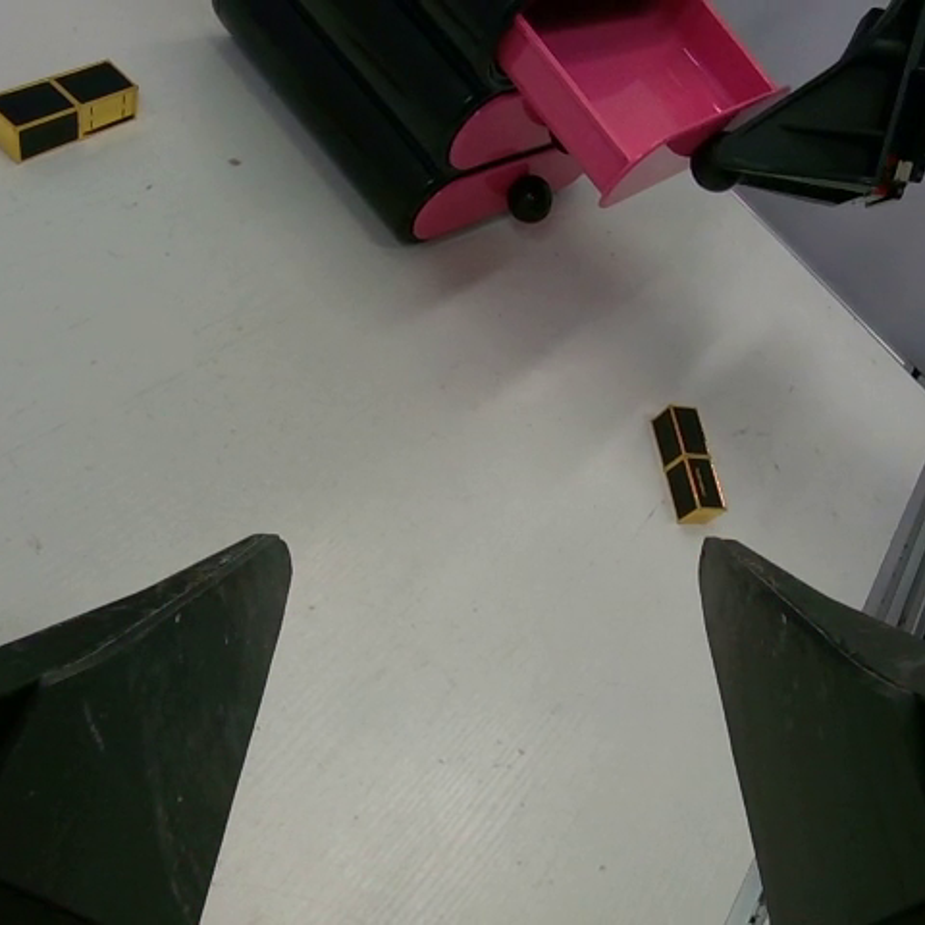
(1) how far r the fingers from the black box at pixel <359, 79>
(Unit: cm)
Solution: My estimate: 36.6 centimeters.
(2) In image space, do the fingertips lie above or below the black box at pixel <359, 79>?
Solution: The fingertips appear below the black box at pixel <359, 79> in the picture.
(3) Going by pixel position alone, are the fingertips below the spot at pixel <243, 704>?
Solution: No.
